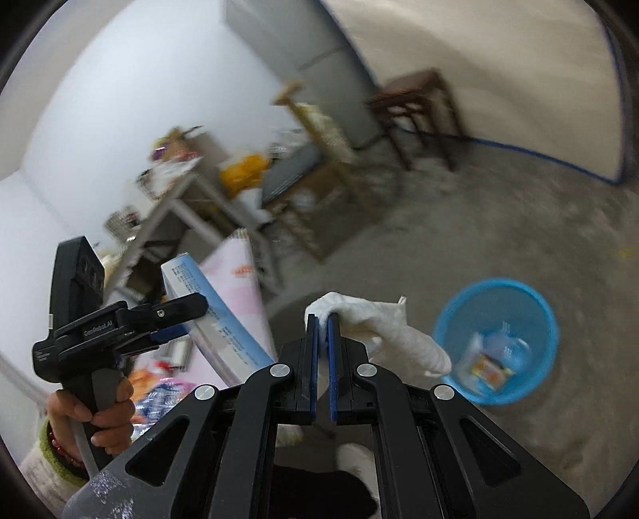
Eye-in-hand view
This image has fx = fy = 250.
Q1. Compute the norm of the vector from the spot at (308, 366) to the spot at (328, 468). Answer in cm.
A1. Around 70.1 cm, point to point.

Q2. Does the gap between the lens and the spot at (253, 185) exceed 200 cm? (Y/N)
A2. N

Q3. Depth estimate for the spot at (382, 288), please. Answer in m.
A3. 0.834 m, roughly.

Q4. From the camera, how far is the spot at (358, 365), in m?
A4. Approximately 0.083 m.

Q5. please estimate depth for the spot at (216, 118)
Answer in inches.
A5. It's about 64.2 in away.

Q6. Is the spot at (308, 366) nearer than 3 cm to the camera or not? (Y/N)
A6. N

